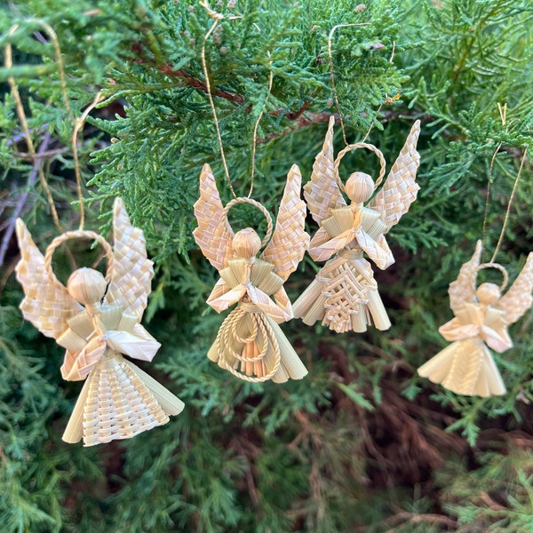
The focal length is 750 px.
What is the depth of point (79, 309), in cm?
27.7
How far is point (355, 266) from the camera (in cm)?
31.5
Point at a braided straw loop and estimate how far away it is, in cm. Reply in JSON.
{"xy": [78, 236], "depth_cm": 28.2}
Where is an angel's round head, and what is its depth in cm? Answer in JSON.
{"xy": [86, 286], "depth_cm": 26.7}
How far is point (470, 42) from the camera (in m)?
0.357
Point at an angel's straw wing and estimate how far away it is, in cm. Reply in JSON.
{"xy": [129, 265], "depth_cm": 27.6}
